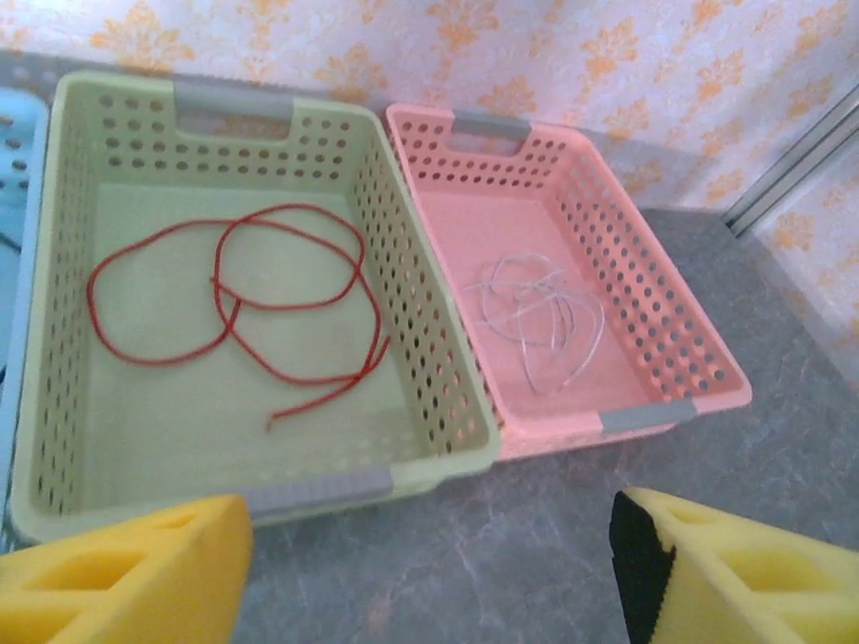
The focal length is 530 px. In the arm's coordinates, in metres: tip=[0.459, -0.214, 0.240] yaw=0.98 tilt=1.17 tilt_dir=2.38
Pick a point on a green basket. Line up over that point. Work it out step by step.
Green basket: at (121, 439)
Spot straight below the gripper: below the image
Gap right in the image ≈ -0.098 m
Gap up in the image ≈ 0.099 m
Image right, in the arm's axes = (cos(yaw), sin(yaw)) = (cos(0.98), sin(0.98)) = (0.557, 0.830)
Image up, in the arm's axes = (-sin(yaw), cos(yaw)) = (-0.830, 0.557)
Move = gap right × image right + gap up × image up = -0.098 × (0.557, 0.830) + 0.099 × (-0.830, 0.557) = (-0.137, -0.026) m
New position = tip + move = (0.459, -0.214) + (-0.137, -0.026) = (0.322, -0.240) m
Length of the move = √((-0.137)² + (-0.026)²) = 0.139 m
Lined up already (within 0.02 m)? 0.139 ≥ 0.02, so no
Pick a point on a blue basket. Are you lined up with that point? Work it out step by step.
Blue basket: at (22, 110)
Spot straight below the gripper: below the image
Gap right in the image ≈ -0.198 m
Gap up in the image ≈ 0.255 m
Image right, in the arm's axes = (cos(yaw), sin(yaw)) = (cos(0.98), sin(0.98)) = (0.557, 0.830)
Image up, in the arm's axes = (-sin(yaw), cos(yaw)) = (-0.830, 0.557)
Move = gap right × image right + gap up × image up = -0.198 × (0.557, 0.830) + 0.255 × (-0.830, 0.557) = (-0.322, -0.022) m
New position = tip + move = (0.459, -0.214) + (-0.322, -0.022) = (0.137, -0.236) m
Length of the move = √((-0.322)² + (-0.022)²) = 0.323 m
Lined up (within 0.02 m)? 0.323 ≥ 0.02, so no
